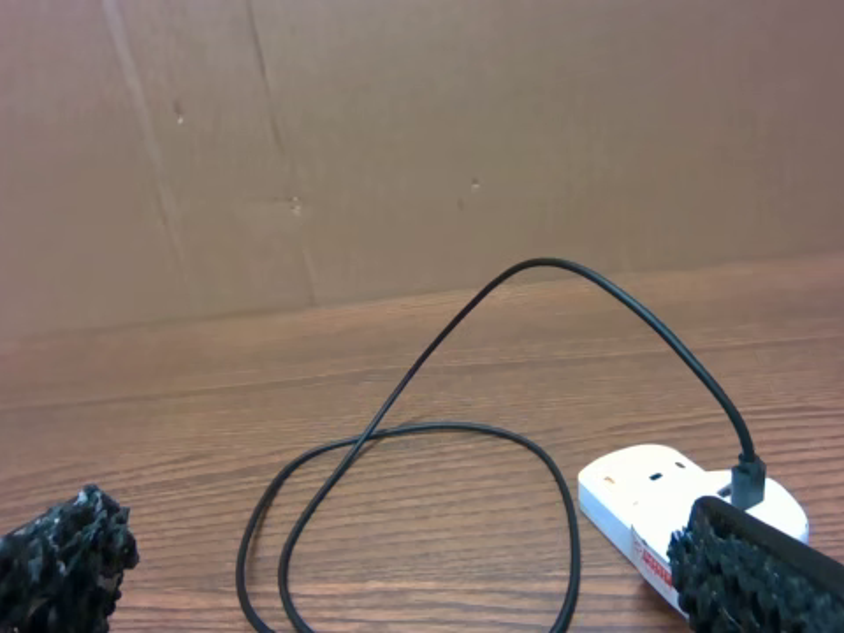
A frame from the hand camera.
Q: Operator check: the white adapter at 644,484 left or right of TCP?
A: right
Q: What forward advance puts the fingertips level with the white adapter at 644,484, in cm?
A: 16.5cm
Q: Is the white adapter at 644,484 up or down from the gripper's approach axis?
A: down
